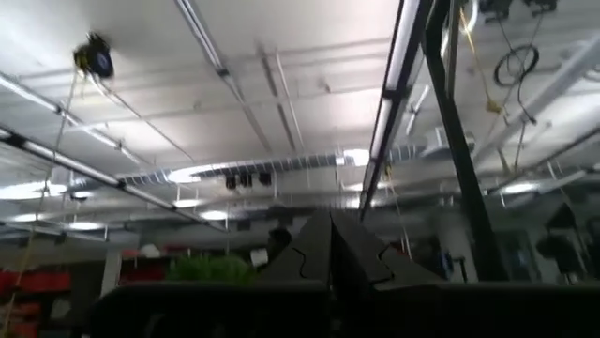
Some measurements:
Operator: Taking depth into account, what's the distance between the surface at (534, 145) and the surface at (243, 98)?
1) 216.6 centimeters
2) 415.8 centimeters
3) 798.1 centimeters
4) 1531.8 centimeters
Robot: 2
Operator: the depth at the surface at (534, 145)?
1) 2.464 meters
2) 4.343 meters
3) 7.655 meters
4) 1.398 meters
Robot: 2
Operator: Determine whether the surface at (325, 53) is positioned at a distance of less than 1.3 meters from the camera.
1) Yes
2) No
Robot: 2
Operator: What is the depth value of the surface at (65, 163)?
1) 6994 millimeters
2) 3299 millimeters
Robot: 2
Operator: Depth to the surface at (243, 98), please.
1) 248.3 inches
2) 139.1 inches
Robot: 2
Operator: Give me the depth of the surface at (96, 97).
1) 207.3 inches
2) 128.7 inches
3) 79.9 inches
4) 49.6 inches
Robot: 2
